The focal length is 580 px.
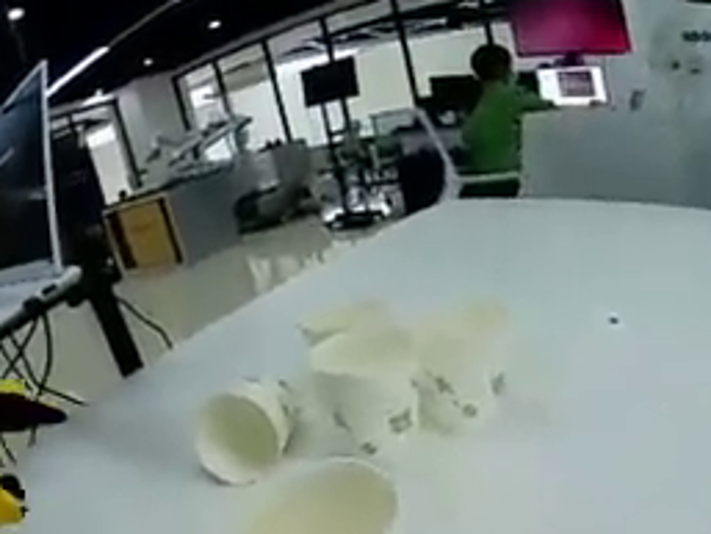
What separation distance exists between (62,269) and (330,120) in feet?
16.58

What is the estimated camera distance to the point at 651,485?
31.2 centimetres

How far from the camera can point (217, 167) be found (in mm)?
5168

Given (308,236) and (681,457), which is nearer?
(681,457)

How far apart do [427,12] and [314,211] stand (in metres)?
2.45

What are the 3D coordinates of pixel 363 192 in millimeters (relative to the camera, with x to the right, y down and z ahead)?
(76, -690, 5303)

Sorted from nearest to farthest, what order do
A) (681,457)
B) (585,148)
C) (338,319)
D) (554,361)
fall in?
(681,457) → (338,319) → (554,361) → (585,148)

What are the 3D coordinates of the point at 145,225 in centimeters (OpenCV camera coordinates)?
(-181.5, -45.0, 494.4)

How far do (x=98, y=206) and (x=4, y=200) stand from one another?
5.20m

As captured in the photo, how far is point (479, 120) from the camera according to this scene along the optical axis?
2.62 meters

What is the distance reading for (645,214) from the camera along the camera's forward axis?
0.96 metres

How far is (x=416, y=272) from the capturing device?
81.8cm

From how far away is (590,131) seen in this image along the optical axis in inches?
43.65

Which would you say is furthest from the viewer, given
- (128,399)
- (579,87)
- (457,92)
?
(457,92)

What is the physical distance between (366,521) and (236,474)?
0.23 metres

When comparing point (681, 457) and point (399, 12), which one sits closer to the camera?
point (681, 457)

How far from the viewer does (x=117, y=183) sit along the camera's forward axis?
19.162ft

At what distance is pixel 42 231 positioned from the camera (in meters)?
0.57

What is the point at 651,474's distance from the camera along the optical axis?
1.056 ft

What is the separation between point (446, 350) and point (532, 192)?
2.954 feet

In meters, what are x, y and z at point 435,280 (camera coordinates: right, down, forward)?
(0.104, 0.016, 0.762)

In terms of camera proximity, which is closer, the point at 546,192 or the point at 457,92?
the point at 546,192

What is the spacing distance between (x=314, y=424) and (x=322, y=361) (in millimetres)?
102
